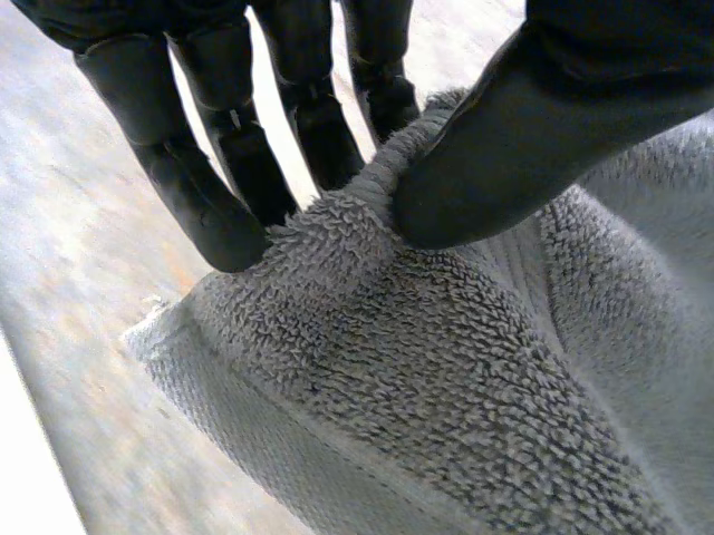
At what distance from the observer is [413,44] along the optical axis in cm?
67.2

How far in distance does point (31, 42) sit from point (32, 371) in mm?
520

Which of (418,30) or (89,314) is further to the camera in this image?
(418,30)

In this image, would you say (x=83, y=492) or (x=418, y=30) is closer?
(x=83, y=492)

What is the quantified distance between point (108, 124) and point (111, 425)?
424 millimetres

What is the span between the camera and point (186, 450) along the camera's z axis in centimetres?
49.6

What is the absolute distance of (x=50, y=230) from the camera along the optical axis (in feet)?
1.93

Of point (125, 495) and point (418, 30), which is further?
point (418, 30)

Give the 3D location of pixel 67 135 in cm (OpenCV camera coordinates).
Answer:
(-42.3, -19.8, 63.2)

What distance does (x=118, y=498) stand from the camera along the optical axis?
482mm

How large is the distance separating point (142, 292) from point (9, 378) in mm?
178

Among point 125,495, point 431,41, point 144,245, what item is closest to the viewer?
point 125,495

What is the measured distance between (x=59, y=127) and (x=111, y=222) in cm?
18.3

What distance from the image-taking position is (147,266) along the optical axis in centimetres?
56.8

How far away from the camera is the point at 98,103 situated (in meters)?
0.65

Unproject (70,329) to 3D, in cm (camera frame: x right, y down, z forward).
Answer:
(-36.0, 7.3, 54.4)

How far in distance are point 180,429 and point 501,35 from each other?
2.360ft

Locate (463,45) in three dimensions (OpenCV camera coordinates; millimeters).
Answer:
(162, -348, 669)

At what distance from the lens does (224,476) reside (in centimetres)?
48.7

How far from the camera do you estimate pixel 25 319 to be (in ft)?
1.80

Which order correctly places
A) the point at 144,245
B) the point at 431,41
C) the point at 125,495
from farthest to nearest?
1. the point at 431,41
2. the point at 144,245
3. the point at 125,495

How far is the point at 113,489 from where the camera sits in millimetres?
485

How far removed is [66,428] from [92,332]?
113 millimetres
